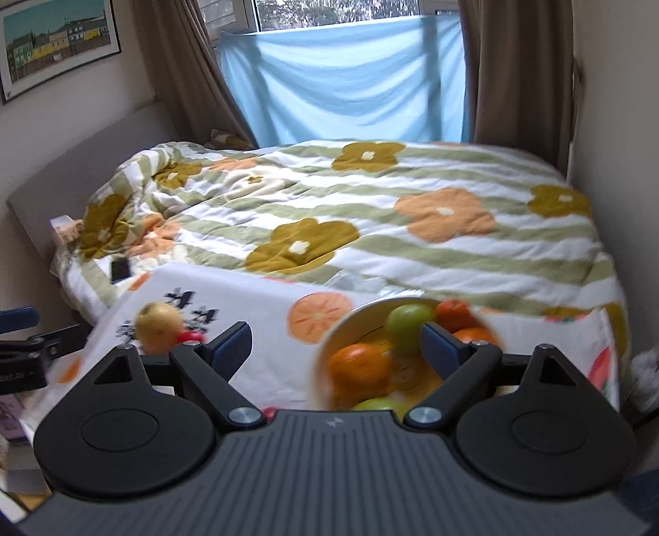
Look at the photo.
Operator: camera to pixel column 550, row 113 distance pls
No need to be exact. Reply in plain English.
Robot: 1007 mm or so.
Operator: Could you estimate how far pixel column 558, row 132 is from the camera? No need to be exact. Reply in plain English.
Robot: It's about 1028 mm away.
Operator: Tell me the distance from the camera to pixel column 216, row 102. No need to be exact. Reply in plain English.
Robot: Roughly 1539 mm from the viewpoint.
